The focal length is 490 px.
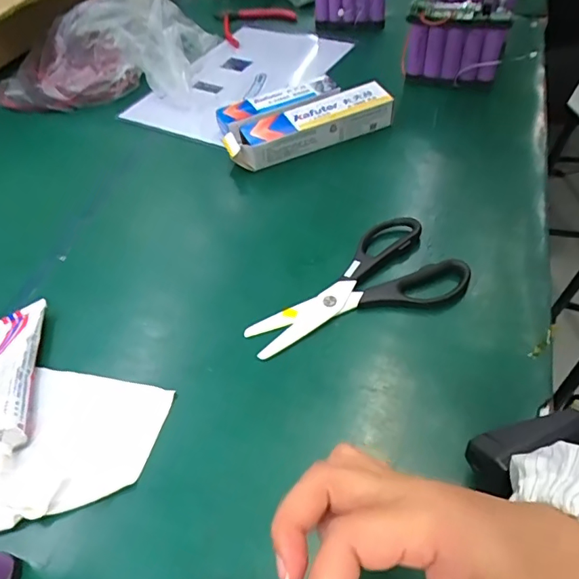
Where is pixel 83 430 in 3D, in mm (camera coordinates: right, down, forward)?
(-154, 105, 366)

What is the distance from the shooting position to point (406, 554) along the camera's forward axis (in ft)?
0.596

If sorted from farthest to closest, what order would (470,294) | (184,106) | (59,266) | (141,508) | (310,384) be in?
1. (184,106)
2. (59,266)
3. (470,294)
4. (310,384)
5. (141,508)

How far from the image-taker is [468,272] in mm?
404

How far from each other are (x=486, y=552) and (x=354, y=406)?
0.573ft

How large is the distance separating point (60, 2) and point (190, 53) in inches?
7.41

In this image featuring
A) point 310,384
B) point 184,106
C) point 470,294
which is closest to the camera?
point 310,384

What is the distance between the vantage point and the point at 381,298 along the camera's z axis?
1.317 feet

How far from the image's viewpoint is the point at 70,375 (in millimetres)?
399

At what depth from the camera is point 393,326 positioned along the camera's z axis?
0.392m

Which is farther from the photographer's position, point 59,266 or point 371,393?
point 59,266

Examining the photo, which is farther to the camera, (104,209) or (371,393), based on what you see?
(104,209)

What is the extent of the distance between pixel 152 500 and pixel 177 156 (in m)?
0.409

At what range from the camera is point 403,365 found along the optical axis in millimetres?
371

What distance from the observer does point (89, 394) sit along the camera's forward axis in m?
0.388

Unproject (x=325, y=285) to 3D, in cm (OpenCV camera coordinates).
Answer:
(3.2, -0.4, 42.9)

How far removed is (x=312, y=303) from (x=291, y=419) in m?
0.104

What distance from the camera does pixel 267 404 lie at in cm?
35.6

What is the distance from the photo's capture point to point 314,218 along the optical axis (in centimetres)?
48.9

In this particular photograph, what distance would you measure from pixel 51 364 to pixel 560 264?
1.263 m

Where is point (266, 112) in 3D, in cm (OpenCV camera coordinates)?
(-2.7, -20.3, 56.2)

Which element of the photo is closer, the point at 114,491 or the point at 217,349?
the point at 114,491

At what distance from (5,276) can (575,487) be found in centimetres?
50.5
